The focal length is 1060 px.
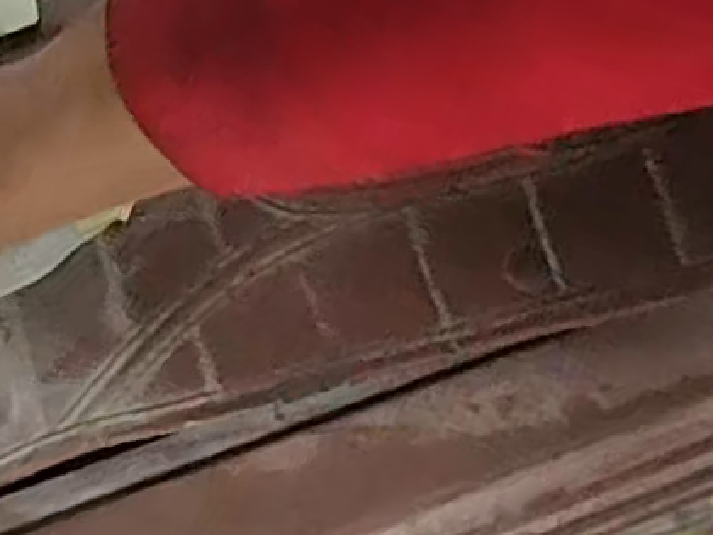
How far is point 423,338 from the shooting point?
43.6 centimetres

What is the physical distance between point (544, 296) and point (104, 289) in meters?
0.183

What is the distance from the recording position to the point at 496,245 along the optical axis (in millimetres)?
447

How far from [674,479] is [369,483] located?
13.4cm

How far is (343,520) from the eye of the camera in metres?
0.422

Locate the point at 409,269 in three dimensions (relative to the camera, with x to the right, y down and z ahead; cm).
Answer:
(2.1, 0.1, 44.4)

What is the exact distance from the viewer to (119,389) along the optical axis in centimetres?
42.7

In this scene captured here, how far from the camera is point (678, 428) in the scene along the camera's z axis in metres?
0.468

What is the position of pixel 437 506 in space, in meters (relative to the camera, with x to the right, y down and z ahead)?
(0.032, 0.098, 0.434)

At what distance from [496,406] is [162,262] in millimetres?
152

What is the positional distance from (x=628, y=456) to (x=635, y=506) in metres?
0.022

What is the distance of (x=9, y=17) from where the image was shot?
0.499 m

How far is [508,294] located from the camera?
443 mm

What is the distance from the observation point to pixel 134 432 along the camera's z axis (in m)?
0.419

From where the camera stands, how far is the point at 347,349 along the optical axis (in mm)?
432

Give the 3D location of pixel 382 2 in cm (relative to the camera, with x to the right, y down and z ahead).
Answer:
(0.5, -6.3, 26.1)

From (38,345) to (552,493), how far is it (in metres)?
0.227

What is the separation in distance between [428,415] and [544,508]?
0.206 feet
